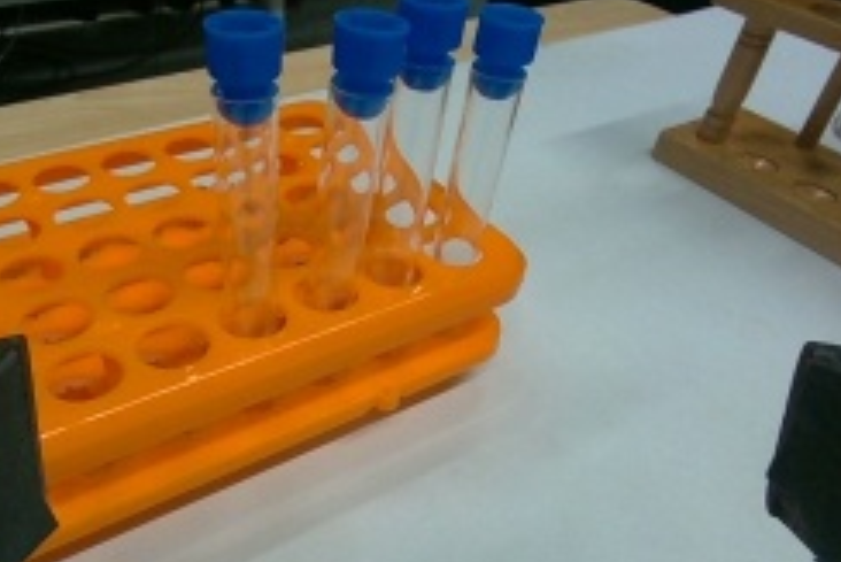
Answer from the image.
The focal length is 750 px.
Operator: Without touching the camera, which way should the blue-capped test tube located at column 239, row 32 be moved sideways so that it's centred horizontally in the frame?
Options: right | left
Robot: right
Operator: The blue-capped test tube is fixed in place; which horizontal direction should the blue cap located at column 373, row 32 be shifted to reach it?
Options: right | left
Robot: left
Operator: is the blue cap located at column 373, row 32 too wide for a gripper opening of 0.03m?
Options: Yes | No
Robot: No
